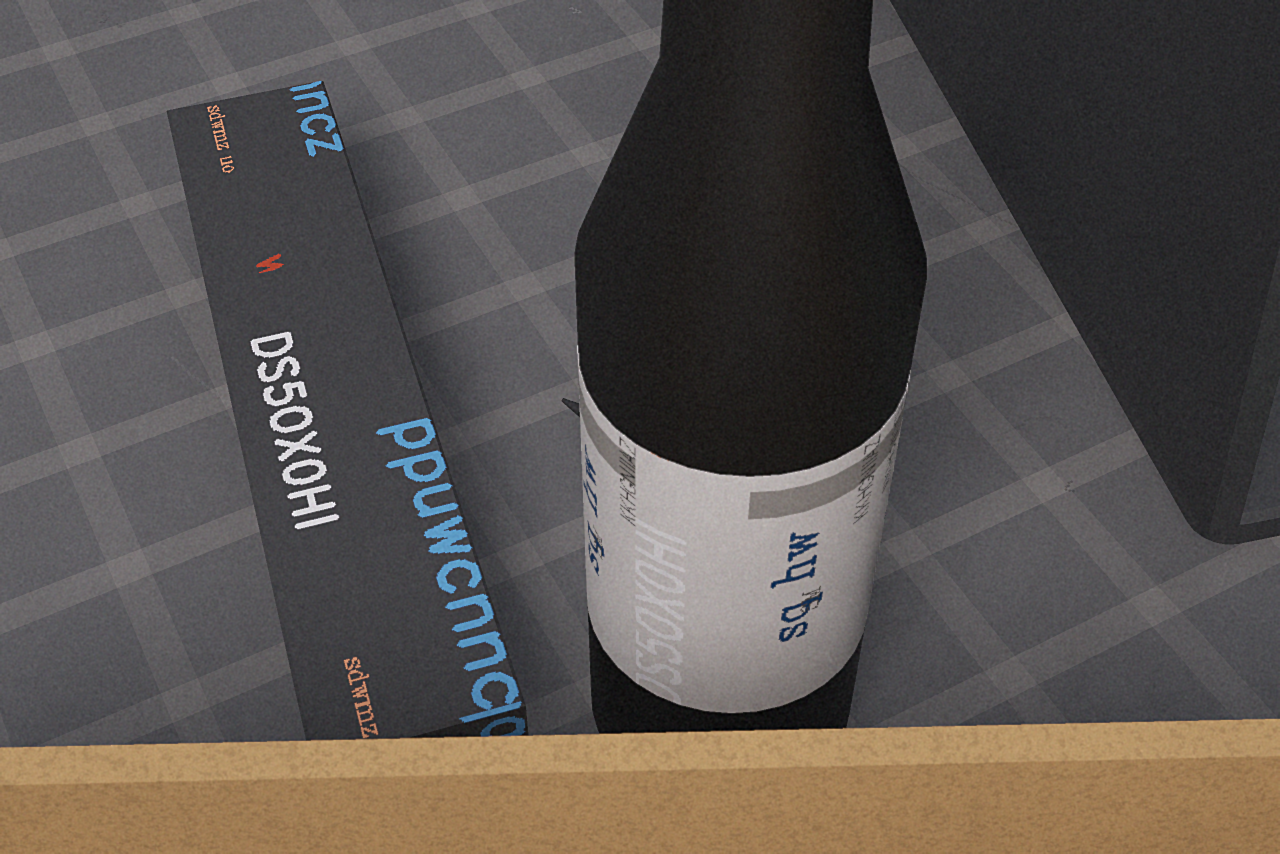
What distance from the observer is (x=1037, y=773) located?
0.248 meters

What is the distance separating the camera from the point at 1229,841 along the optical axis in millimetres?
266

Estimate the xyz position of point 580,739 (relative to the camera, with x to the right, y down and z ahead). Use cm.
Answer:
(-0.9, 4.6, 24.8)

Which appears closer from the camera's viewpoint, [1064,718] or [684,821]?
[684,821]

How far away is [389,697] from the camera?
0.348 m

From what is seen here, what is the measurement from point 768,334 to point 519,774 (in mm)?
77

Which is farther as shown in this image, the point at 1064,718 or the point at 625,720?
the point at 1064,718

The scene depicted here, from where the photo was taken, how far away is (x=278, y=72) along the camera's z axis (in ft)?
1.791

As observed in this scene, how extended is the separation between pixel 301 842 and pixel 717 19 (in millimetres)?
137

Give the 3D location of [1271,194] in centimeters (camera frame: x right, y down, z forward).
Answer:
(12.5, -4.6, 33.5)

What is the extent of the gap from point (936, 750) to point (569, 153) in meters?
0.310

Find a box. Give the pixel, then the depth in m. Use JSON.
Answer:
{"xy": [338, 434], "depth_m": 0.395}

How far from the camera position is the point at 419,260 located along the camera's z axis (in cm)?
48.8

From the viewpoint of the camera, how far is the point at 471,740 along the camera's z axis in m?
0.248

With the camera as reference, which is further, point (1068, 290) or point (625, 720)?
point (1068, 290)

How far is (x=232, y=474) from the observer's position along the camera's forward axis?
17.16 inches

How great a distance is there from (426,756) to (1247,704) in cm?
22.5

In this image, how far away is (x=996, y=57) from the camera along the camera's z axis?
0.477 m
